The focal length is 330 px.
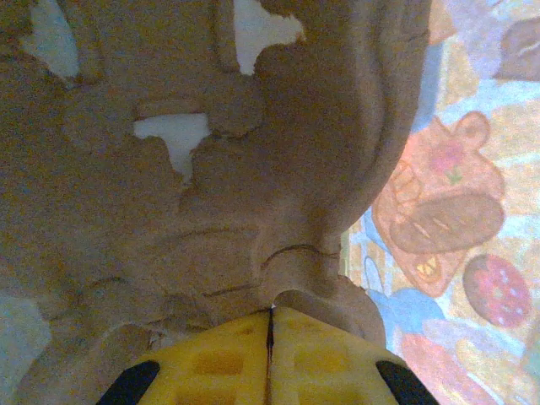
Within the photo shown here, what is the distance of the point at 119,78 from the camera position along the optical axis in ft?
0.304

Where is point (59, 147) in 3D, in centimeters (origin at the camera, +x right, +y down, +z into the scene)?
(-5.8, -1.6, 9.2)

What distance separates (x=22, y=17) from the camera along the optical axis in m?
0.082

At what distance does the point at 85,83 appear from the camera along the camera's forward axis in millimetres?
91

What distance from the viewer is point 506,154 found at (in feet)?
0.483

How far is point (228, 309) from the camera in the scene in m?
0.097

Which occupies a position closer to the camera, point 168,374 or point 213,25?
point 168,374

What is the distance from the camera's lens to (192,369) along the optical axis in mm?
63

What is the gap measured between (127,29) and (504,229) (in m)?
0.183

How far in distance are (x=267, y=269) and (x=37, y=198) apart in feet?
0.220

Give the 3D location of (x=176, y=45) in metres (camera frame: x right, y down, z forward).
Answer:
(-0.025, -0.045, 0.093)

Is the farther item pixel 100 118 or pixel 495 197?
pixel 495 197

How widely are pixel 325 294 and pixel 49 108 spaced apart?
0.095 m

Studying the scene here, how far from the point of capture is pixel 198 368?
6.4cm

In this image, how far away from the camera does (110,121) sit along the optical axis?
94mm

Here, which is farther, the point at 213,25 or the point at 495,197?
the point at 495,197

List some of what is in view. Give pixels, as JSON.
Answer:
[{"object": "brown pulp cup carrier", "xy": [211, 186]}]
